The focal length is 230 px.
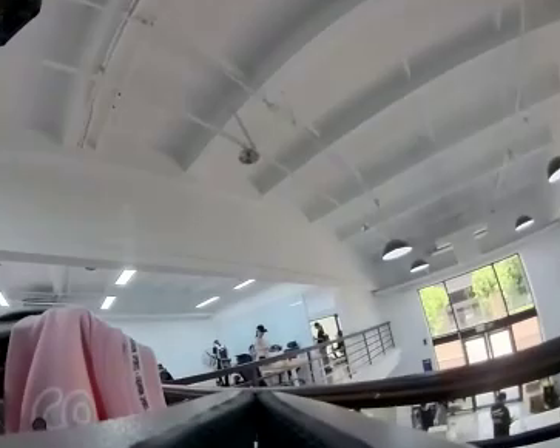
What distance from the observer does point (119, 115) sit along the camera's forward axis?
2.23m

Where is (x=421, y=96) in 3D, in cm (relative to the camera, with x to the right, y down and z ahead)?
(205.9, -192.9, 312.3)

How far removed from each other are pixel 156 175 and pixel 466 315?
8.67 metres

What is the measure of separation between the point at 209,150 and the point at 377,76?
94.07 inches

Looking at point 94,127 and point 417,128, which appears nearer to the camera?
point 94,127

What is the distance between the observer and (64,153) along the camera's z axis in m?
1.96

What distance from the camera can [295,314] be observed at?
20.157ft

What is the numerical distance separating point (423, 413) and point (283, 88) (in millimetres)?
6793

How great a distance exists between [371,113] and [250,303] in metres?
5.80

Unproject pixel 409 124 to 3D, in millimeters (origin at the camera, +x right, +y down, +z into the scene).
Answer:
(2086, -1674, 3598)

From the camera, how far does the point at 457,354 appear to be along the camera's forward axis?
5.98 m

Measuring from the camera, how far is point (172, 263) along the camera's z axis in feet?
8.03

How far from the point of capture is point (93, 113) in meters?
1.87

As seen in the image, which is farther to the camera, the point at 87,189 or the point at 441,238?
the point at 441,238

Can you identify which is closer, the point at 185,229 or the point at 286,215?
the point at 185,229

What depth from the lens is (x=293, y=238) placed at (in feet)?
15.51

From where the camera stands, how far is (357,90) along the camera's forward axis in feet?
9.86
